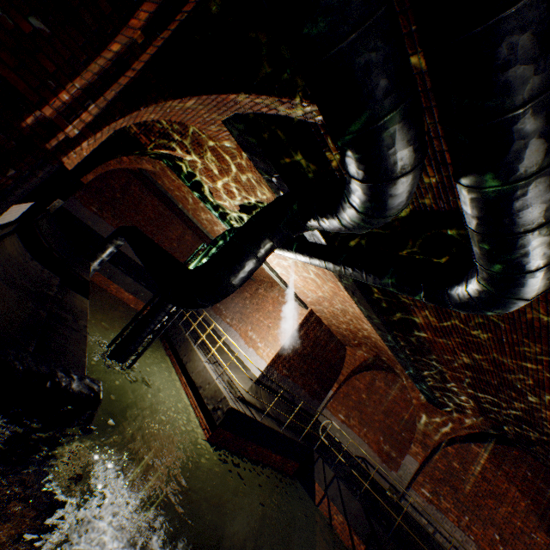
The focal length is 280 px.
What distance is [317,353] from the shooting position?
13297 millimetres

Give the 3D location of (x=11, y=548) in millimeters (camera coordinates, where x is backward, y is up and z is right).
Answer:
(-2281, -2271, -2185)

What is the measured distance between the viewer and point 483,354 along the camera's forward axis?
5.67 m

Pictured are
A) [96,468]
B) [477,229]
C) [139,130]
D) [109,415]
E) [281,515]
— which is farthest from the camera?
[109,415]

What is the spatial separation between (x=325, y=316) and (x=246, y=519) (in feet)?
26.5

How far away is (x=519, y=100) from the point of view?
1531 millimetres

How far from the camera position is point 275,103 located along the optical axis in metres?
3.26

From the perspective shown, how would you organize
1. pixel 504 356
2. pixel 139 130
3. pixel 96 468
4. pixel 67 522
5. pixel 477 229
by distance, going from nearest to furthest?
pixel 477 229, pixel 67 522, pixel 504 356, pixel 139 130, pixel 96 468

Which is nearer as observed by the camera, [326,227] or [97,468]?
[326,227]

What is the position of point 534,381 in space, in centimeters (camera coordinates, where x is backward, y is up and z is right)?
(-515, -199, 485)

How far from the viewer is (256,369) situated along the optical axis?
468 inches

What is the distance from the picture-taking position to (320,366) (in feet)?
44.8

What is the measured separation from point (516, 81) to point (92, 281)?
660 inches

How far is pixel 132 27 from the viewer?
7.43 feet

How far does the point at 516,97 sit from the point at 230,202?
7.40m

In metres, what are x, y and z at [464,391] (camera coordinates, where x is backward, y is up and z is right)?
(-8.09, -3.42, 5.57)

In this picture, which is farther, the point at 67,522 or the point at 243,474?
the point at 243,474

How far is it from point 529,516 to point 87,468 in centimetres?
1408

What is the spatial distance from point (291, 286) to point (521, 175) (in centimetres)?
967

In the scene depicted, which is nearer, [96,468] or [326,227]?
[326,227]

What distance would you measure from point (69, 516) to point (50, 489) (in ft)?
0.99

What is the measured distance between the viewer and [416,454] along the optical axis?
10.8 meters

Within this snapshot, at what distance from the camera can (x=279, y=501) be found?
10680mm
